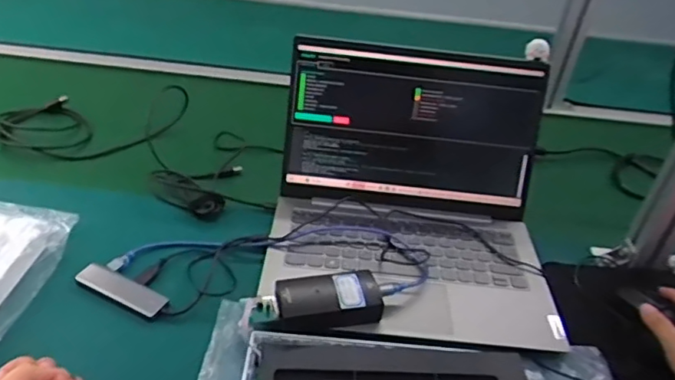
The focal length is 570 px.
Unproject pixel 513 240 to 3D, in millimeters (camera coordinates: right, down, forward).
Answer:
(212, 60, 683)

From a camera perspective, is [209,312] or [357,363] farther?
[209,312]

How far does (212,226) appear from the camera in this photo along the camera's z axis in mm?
695

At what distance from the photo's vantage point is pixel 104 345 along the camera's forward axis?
558mm

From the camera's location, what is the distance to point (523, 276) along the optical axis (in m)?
0.631

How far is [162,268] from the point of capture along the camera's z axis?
0.631m

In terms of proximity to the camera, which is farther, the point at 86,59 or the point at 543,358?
the point at 86,59

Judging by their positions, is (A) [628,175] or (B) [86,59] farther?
(B) [86,59]

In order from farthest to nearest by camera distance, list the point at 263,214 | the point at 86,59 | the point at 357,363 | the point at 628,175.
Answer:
the point at 86,59
the point at 628,175
the point at 263,214
the point at 357,363

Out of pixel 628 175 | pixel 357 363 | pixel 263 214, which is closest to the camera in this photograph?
pixel 357 363

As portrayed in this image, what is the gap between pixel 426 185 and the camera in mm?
728

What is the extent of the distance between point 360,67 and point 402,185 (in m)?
0.157

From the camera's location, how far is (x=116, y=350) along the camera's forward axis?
1.828ft

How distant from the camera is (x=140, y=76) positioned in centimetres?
105.9

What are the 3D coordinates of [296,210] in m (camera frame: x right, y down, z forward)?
(-0.052, 0.026, 0.719)

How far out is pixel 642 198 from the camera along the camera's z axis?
0.779 metres

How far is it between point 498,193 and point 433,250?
0.127m

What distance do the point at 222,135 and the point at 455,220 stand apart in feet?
1.207

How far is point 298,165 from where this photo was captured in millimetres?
734

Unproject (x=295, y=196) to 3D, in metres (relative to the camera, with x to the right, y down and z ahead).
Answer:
(-0.054, 0.008, 0.736)

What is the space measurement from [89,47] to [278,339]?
3.849 ft

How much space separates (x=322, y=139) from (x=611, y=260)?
0.379 m

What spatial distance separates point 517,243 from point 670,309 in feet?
0.556
